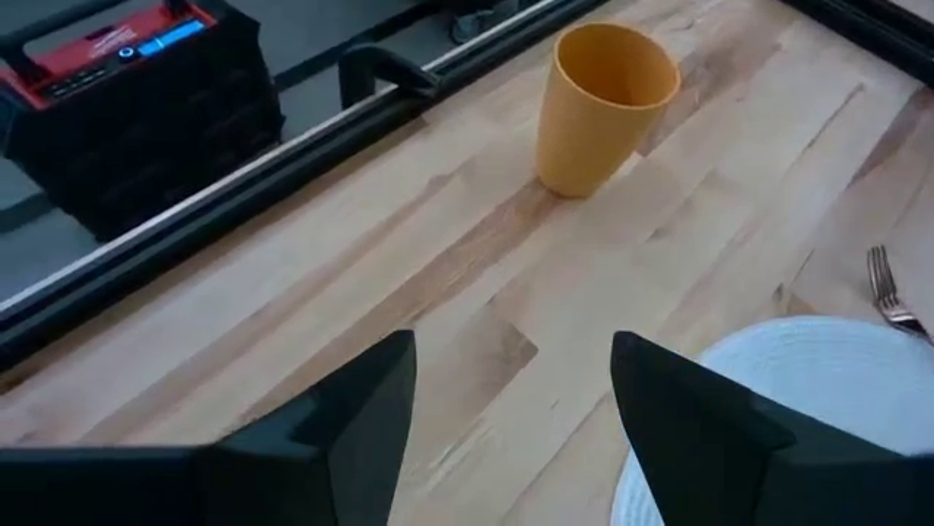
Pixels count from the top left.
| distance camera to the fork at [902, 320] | 13.4 in |
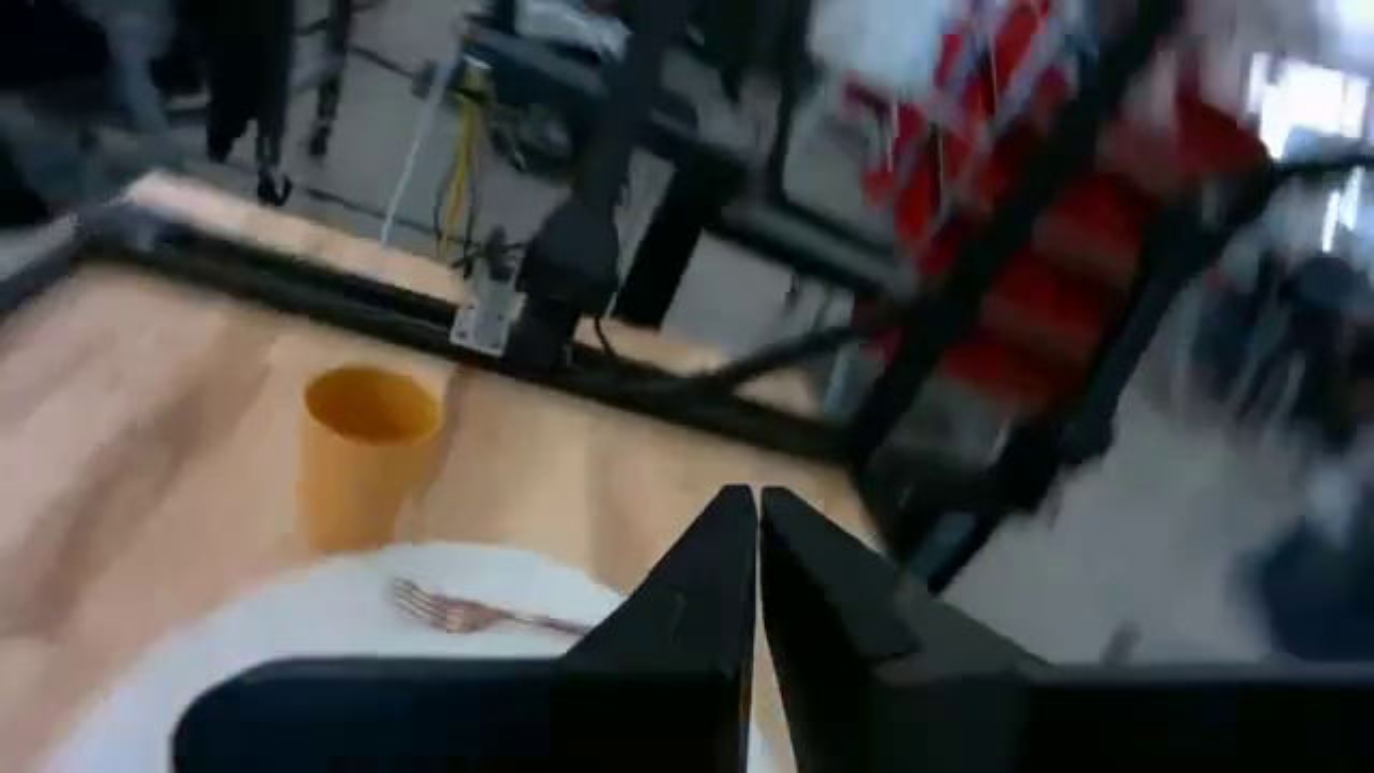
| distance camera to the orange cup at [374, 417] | 18.1 in |
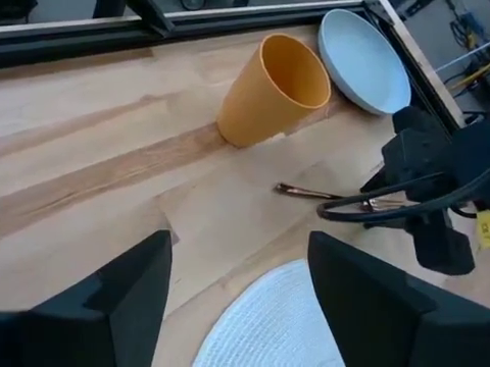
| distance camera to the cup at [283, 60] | 12.6 in |
